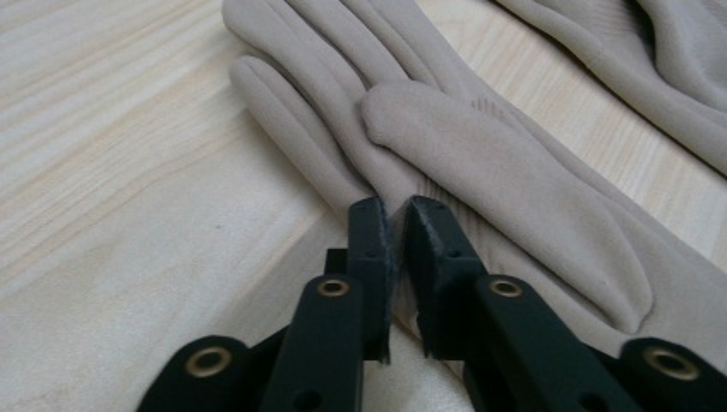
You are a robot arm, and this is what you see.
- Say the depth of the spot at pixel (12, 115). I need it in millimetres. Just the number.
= 115
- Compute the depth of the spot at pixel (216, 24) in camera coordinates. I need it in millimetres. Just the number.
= 142
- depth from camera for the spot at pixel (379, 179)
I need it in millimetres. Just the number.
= 99
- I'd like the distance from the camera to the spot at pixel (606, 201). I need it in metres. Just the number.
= 0.109
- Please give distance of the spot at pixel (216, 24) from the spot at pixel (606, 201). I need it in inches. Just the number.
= 5.8
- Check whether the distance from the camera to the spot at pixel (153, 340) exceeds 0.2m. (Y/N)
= N
